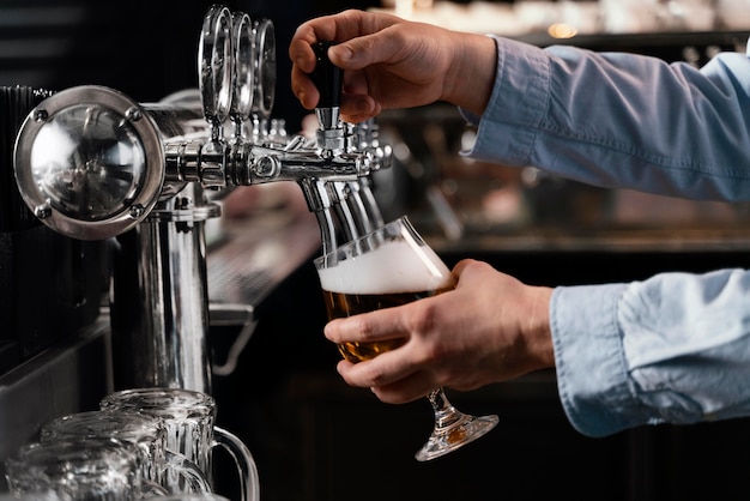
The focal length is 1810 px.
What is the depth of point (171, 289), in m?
1.505
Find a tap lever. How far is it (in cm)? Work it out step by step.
Pixel: (327, 77)
Edge pixels: (321, 42), (332, 107)
Size in pixels = √((332 - 321)² + (107 - 42)²) = 66 px
Actual size ≈ 5.3 cm
Distance = focal length · actual size / size in pixels = 1810 · 5.3 / 66 = 145.3 cm
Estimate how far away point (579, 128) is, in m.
1.878
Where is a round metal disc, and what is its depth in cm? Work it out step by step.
Pixel: (89, 162)
Edge pixels: (53, 95), (126, 230)
Size in pixels = √((126 - 53)² + (230 - 95)²) = 153 px
Actual size ≈ 10.9 cm
Distance = focal length · actual size / size in pixels = 1810 · 10.9 / 153 = 128.9 cm
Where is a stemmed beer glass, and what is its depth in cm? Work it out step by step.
Pixel: (385, 288)
Edge pixels: (361, 237), (457, 446)
Size in pixels = √((457 - 361)² + (446 - 237)²) = 230 px
Actual size ≈ 17.4 cm
Distance = focal length · actual size / size in pixels = 1810 · 17.4 / 230 = 136.9 cm
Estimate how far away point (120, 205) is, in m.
1.292
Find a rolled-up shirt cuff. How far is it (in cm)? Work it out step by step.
Pixel: (592, 360)
Edge pixels: (579, 287), (605, 434)
Size in pixels = √((605 - 579)² + (434 - 287)²) = 149 px
Actual size ≈ 11.1 cm
Distance = focal length · actual size / size in pixels = 1810 · 11.1 / 149 = 134.8 cm
